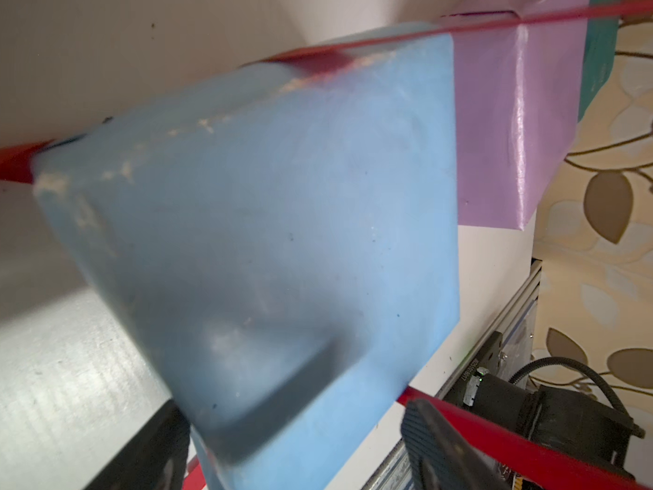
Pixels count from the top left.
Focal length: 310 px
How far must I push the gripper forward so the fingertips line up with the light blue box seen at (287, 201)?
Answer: around 1.6 centimetres
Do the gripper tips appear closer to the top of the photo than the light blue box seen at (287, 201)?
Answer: no
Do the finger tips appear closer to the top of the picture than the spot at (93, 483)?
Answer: yes
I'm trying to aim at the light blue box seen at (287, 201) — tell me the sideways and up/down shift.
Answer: left by 0.3 centimetres, up by 5.9 centimetres
